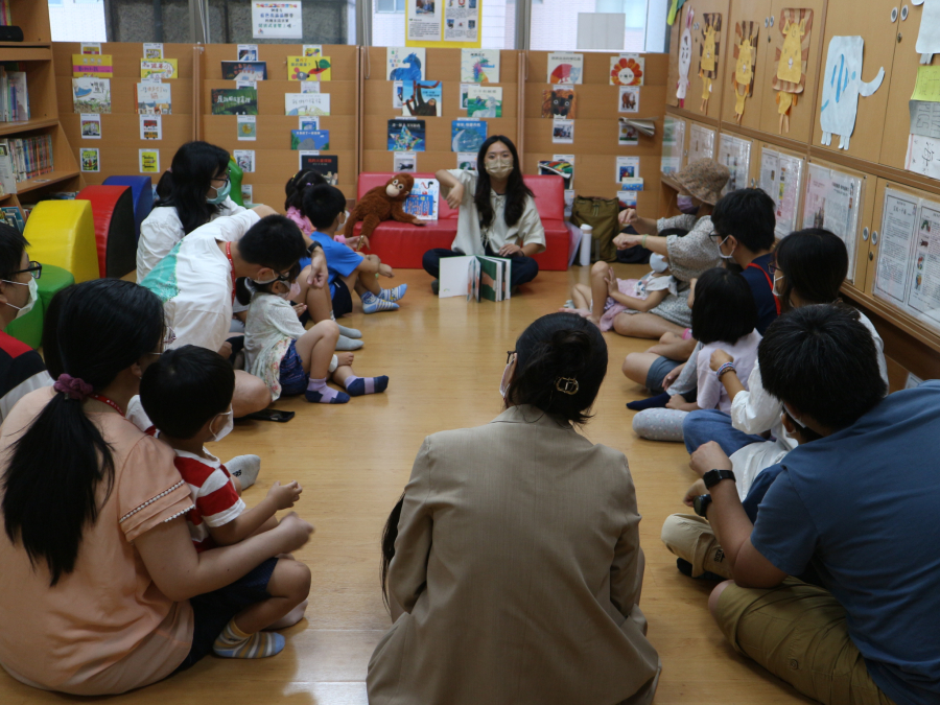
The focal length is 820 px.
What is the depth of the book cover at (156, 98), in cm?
661.3
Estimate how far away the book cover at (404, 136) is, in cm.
665.2
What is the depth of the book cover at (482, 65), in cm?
658.6
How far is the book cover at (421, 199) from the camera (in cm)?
613.7
